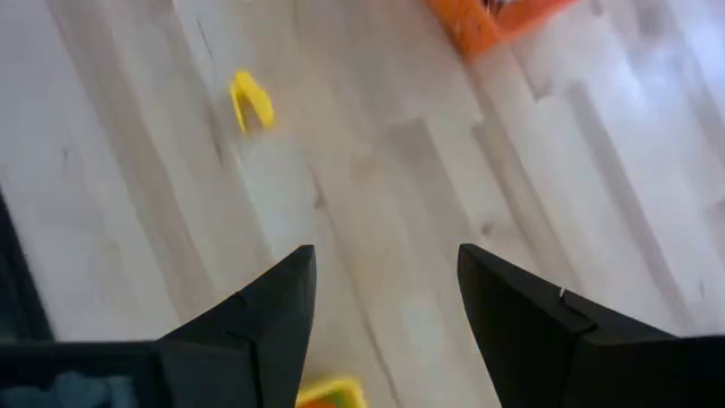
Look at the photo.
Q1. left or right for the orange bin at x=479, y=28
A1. right

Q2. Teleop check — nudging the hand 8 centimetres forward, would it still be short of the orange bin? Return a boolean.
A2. true

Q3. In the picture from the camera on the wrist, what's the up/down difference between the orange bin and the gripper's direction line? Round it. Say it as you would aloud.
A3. up: eight centimetres

